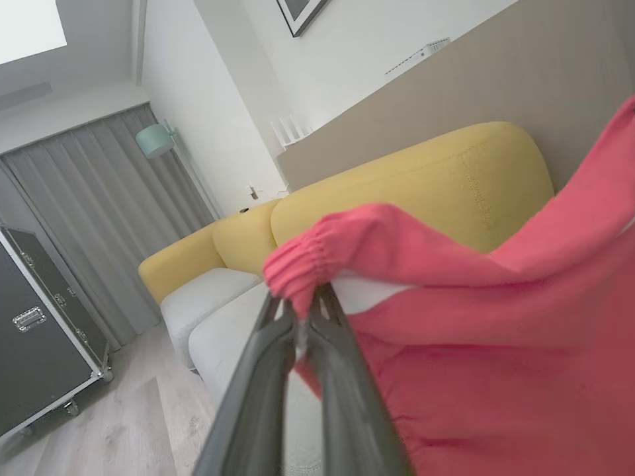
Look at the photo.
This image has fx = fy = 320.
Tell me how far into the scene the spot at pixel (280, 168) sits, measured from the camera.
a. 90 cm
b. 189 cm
b
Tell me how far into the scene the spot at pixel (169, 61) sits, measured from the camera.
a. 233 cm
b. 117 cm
a
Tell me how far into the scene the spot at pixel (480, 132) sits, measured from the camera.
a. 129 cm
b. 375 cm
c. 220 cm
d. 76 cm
d
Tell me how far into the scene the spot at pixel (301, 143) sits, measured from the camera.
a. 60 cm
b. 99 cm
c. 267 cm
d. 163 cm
d
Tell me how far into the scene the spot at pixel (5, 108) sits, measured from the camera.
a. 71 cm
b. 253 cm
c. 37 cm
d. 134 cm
b
